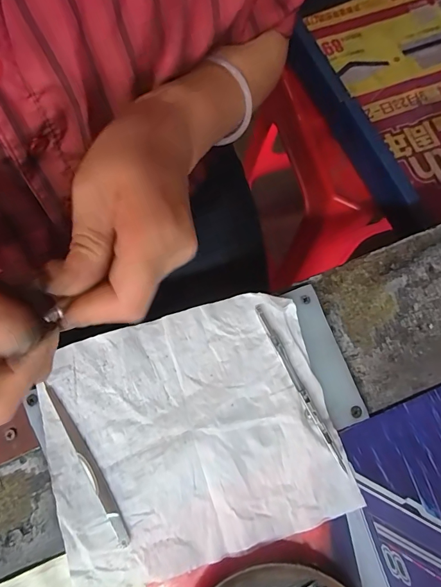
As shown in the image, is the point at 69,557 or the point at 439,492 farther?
the point at 439,492

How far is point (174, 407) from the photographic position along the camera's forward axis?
0.24 m

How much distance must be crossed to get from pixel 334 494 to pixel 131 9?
29.8 cm

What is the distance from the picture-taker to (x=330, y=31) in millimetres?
583

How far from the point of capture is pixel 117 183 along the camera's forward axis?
0.19 m

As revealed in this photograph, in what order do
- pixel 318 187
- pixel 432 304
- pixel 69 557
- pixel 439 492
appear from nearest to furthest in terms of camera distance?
1. pixel 69 557
2. pixel 439 492
3. pixel 432 304
4. pixel 318 187

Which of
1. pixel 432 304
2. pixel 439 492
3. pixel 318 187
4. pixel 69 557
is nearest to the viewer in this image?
pixel 69 557

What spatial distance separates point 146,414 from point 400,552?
0.17 m

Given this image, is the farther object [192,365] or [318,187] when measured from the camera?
[318,187]

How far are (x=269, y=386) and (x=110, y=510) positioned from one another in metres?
0.12

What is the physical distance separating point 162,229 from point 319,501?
0.19m

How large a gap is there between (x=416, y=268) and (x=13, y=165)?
276 millimetres

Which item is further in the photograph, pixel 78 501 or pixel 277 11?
pixel 277 11

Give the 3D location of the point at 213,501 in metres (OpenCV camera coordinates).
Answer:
(-0.004, 0.124, 0.231)

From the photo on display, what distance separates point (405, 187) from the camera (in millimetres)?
410

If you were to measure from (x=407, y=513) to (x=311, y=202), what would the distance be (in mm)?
411

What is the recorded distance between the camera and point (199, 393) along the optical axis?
0.25 metres

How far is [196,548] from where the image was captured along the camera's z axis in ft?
0.74

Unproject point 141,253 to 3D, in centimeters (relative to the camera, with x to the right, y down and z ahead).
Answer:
(-3.6, -1.8, 17.7)

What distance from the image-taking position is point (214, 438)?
0.772ft

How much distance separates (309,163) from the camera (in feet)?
1.76

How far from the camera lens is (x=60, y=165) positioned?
0.811ft

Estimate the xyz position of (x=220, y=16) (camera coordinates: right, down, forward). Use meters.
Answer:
(0.000, -0.156, 0.224)
